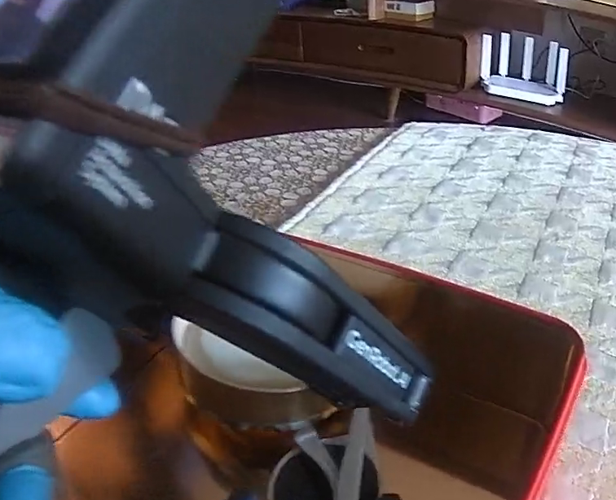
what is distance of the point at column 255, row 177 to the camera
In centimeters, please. 48.3 cm
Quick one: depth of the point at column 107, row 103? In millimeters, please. 86 mm
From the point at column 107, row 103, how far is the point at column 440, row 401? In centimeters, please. 20.1 cm
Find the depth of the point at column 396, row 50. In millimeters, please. 1785 mm
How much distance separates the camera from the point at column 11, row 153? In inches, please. 3.0 in
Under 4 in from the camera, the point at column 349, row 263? No
